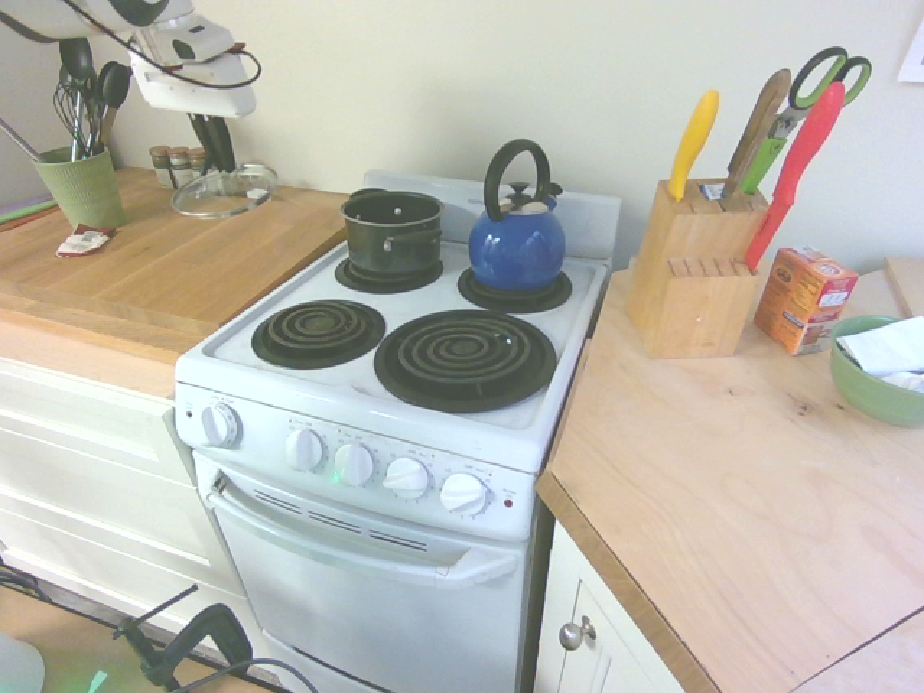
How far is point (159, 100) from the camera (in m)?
0.834
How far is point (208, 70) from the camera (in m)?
0.735
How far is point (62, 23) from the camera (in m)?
0.640
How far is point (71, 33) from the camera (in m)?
0.658
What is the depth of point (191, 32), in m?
0.726
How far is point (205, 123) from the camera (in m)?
0.830
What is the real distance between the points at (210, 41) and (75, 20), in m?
0.144
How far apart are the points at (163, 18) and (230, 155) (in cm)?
19.7
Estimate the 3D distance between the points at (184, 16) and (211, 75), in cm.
7.3
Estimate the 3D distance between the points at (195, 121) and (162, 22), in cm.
14.7
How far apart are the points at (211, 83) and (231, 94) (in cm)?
3.8
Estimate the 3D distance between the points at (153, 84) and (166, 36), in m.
0.123
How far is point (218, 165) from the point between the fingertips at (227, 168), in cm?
1.4
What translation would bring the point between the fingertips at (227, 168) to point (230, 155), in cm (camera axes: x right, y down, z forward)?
1.1, -1.5, -1.6
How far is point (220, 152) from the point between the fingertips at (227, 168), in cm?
3.7
